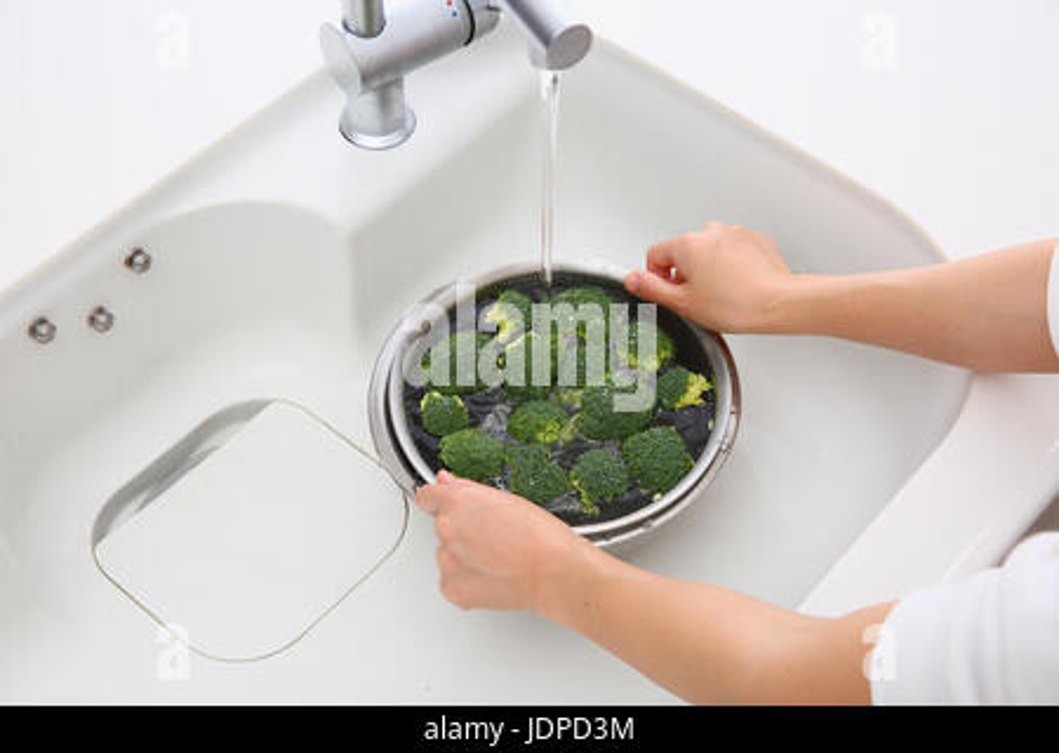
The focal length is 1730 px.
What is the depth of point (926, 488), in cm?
109.9
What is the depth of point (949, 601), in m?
0.92
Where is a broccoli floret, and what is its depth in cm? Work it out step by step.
Position in the image: (657, 460)
Edge pixels: (627, 441), (683, 476)
Size in pixels = √((683 - 627)² + (476 - 441)²) = 66 px
Physical size ≈ 4.5 cm
Distance from the camera = focal length × physical size / size in pixels = 1730 × 4.5 / 66 = 118.0 cm
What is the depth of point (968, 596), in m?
0.92
